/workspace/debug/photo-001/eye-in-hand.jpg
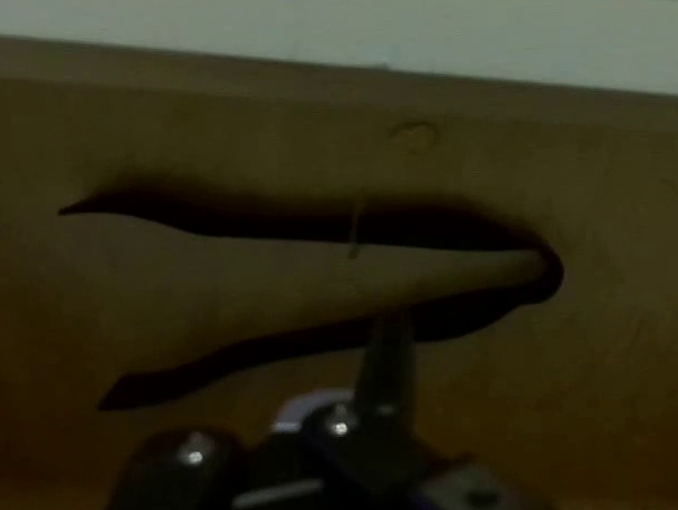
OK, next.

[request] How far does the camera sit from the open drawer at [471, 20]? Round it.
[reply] Relative to the camera, the open drawer at [471, 20] sits at a depth of 15 cm.
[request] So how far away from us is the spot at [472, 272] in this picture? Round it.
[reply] The spot at [472, 272] is at a depth of 29 cm.
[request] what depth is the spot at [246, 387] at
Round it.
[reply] The range from the camera to the spot at [246, 387] is 31 cm.
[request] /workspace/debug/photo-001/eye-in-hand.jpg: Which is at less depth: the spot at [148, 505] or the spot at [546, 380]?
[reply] From the camera's viewpoint, the closer of the spot at [148, 505] and the spot at [546, 380] is the spot at [148, 505].
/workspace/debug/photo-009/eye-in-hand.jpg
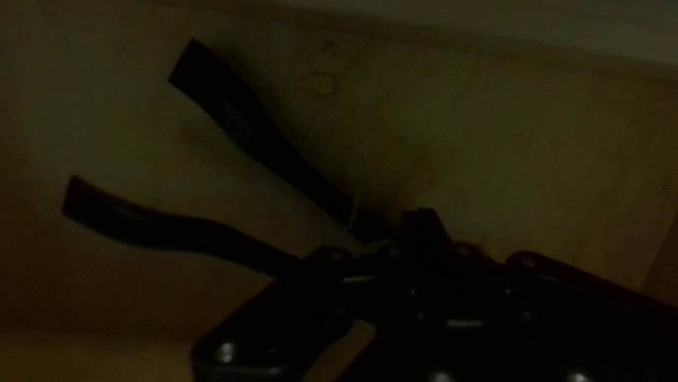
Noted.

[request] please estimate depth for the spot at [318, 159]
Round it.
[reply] The depth of the spot at [318, 159] is 17 cm.
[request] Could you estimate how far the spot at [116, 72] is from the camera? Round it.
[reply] The distance between the lens and the spot at [116, 72] is 15 cm.
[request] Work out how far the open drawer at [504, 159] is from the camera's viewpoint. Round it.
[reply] The distance between the lens and the open drawer at [504, 159] is 18 cm.
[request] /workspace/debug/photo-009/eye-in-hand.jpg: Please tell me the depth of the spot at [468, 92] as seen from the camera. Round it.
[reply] The distance from the camera to the spot at [468, 92] is 17 cm.
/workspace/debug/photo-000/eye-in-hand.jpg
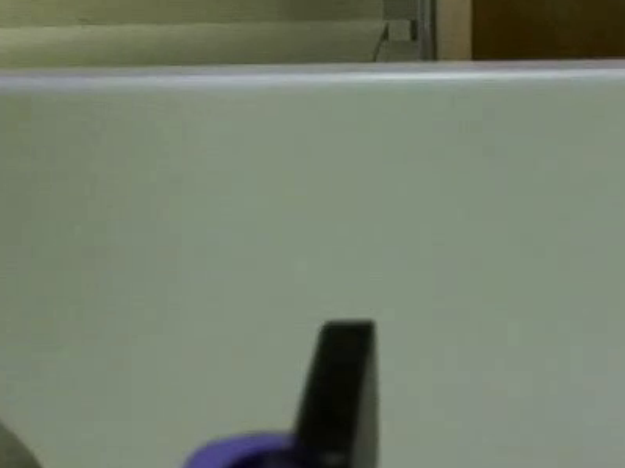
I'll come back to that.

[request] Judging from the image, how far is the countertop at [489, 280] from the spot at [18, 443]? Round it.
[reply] Taking depth into account, the countertop at [489, 280] and the spot at [18, 443] are 17 cm apart.
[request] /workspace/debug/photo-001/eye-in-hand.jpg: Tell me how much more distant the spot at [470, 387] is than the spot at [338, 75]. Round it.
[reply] The spot at [470, 387] sits deeper in the scene than the spot at [338, 75], by 15 cm.
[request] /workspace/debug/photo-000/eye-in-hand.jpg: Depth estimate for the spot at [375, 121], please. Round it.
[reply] The camera is separated from the spot at [375, 121] by 36 cm.
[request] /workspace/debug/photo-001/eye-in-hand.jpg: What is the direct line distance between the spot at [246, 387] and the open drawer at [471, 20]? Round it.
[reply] The spot at [246, 387] and the open drawer at [471, 20] are 19 cm apart.
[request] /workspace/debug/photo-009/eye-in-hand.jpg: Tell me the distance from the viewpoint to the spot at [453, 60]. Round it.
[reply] The z-distance from the camera to the spot at [453, 60] is 16 cm.
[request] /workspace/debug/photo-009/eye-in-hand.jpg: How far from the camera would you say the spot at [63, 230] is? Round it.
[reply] The distance from the camera to the spot at [63, 230] comes out to 18 cm.
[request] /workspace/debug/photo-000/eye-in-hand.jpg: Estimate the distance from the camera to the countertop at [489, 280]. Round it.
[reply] By my estimate, the countertop at [489, 280] is 38 cm from the camera.
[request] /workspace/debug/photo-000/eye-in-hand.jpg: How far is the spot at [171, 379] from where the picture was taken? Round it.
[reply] The range from the camera to the spot at [171, 379] is 39 cm.
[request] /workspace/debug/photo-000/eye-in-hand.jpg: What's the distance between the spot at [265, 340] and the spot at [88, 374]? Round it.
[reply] distance from the spot at [265, 340] to the spot at [88, 374] is roughly 6 cm
